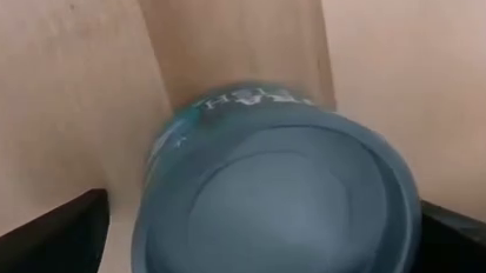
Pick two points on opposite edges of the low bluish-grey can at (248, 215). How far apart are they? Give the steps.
Physical size ≈ 6.1 cm
Opposite edges: (137, 215), (421, 215)
Size in the image = 421 - 137 = 284 px
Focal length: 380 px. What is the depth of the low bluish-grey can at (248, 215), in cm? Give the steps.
Depth = focal length × physical size / size in the image = 380 × 6.1 / 284 = 8.2 cm
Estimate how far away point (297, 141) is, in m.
0.077
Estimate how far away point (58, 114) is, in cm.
9.4
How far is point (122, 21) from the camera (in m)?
0.090
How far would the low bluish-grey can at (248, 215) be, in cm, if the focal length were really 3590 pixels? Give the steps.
Depth = focal length × physical size / size in the image = 3590 × 6.1 / 284 = 77.1 cm
